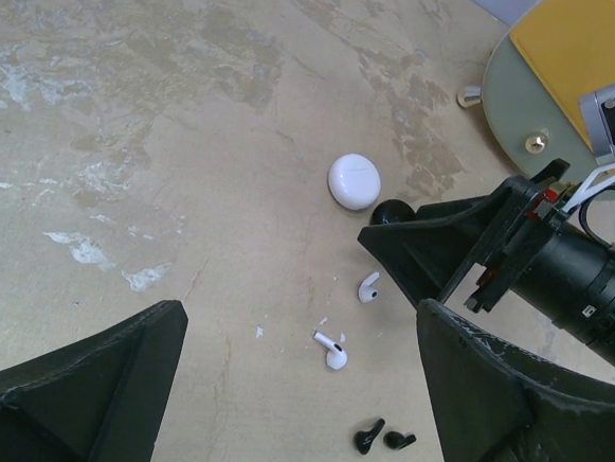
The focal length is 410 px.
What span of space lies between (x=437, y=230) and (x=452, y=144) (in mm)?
239

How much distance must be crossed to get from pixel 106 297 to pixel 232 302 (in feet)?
0.266

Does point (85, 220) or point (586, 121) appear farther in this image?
point (85, 220)

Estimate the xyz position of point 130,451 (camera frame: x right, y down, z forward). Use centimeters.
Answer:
(-4.6, 5.7, 10.6)

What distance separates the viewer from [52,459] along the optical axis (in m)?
0.075

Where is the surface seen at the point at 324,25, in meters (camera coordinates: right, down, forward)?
(0.017, -0.202, 0.408)

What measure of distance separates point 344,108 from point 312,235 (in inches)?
5.29

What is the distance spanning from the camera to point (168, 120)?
0.306 metres

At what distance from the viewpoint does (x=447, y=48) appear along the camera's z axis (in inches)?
19.64

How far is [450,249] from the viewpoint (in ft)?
0.819

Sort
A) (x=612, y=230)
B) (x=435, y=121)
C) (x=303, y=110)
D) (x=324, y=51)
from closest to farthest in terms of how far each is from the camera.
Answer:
1. (x=303, y=110)
2. (x=324, y=51)
3. (x=435, y=121)
4. (x=612, y=230)

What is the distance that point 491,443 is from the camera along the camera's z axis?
0.274 feet

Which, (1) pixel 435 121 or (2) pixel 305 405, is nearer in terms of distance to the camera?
(2) pixel 305 405

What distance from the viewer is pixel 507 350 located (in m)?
0.095

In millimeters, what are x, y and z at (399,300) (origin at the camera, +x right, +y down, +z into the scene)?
(83, 62, 365)

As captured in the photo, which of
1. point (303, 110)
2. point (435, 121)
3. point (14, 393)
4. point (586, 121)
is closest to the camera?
point (14, 393)

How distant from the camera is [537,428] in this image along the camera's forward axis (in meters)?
0.066

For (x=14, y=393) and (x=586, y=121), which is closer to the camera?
(x=14, y=393)

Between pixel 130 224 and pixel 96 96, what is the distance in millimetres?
92

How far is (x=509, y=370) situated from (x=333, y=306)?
0.827 feet

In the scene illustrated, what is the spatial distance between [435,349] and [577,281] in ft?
0.508

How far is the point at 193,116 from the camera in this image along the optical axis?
0.316 m

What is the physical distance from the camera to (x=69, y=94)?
0.278 meters
